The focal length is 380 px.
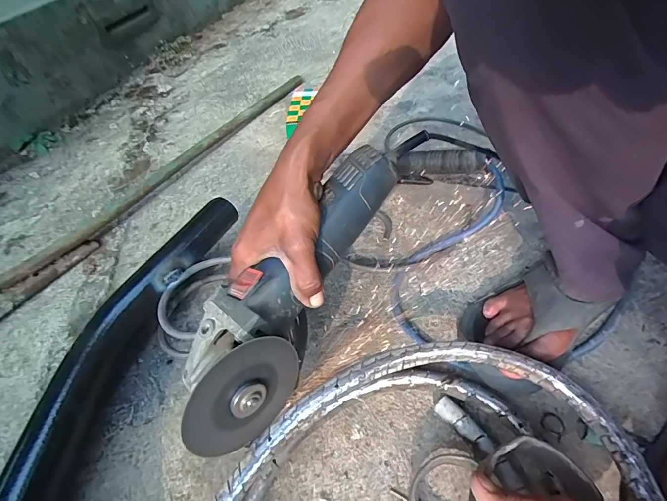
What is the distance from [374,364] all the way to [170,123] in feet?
2.418

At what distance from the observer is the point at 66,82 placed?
840mm

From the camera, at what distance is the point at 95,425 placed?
0.413m

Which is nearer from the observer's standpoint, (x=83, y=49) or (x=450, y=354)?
(x=450, y=354)

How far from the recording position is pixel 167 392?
429mm

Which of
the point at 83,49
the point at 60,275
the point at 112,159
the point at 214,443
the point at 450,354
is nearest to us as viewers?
the point at 214,443

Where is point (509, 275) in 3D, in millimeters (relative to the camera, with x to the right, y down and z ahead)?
(235, 33, 503)

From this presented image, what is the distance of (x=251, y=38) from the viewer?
117.1 cm

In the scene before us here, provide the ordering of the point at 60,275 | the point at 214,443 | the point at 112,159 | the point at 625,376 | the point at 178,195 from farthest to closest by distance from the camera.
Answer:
the point at 112,159
the point at 178,195
the point at 60,275
the point at 625,376
the point at 214,443

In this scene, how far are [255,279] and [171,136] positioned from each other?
24.76 inches

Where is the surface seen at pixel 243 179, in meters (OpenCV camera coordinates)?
(-0.163, -0.129, 0.684)

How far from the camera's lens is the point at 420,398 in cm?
40.4

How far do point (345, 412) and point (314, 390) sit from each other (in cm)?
8.0

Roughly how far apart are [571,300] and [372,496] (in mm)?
274

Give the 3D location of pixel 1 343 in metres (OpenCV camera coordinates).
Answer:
(-0.434, 0.121, 0.493)

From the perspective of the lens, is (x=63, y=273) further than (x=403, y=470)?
Yes

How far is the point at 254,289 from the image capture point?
12.03 inches

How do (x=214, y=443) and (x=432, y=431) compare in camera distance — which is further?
(x=432, y=431)

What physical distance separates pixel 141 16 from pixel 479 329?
3.671 feet

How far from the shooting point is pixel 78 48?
2.778 feet

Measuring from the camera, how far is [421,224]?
1.894ft

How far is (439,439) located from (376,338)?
0.410 feet

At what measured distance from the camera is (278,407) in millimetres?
324
